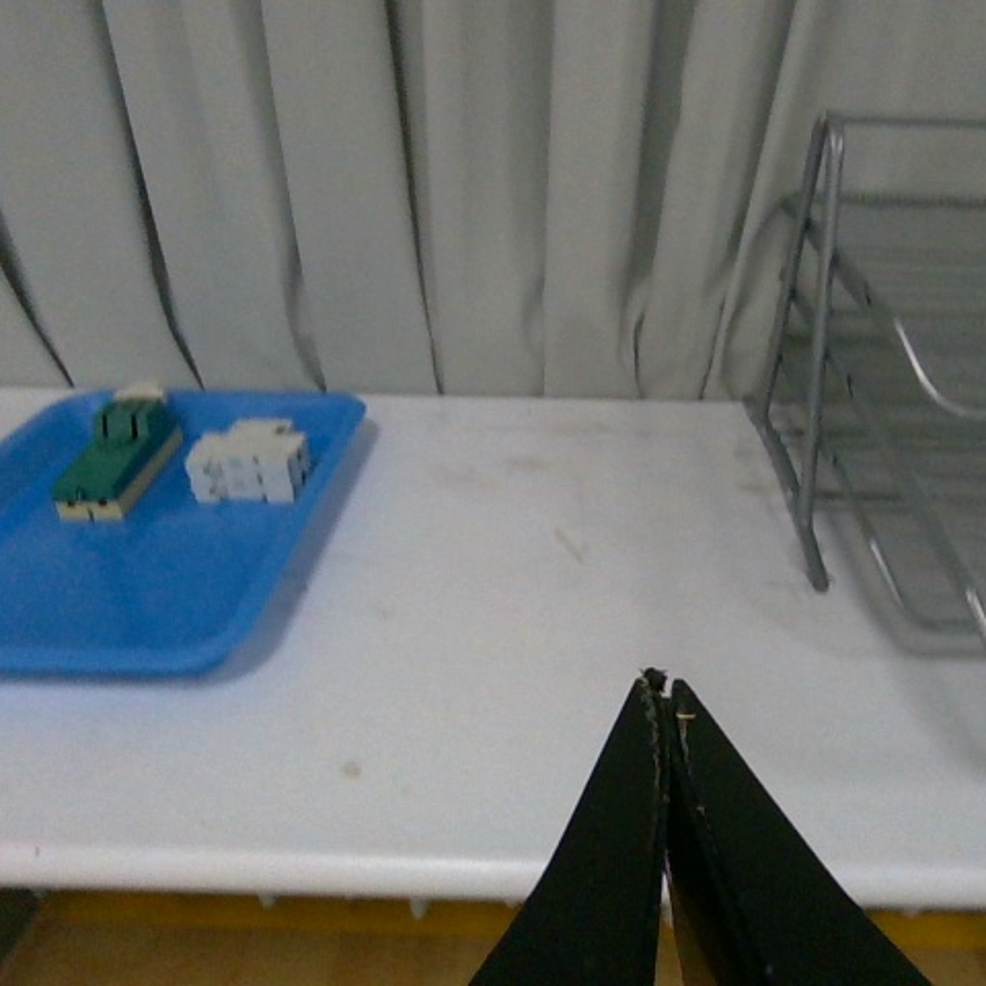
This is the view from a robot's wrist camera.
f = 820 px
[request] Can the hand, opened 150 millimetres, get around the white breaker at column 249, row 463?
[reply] Yes.
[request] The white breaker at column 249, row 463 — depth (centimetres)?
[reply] Approx. 58 centimetres.
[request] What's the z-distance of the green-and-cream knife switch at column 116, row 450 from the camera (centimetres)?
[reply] Approx. 61 centimetres.
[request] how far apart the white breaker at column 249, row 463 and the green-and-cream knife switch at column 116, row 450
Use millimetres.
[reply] Approx. 112 millimetres.
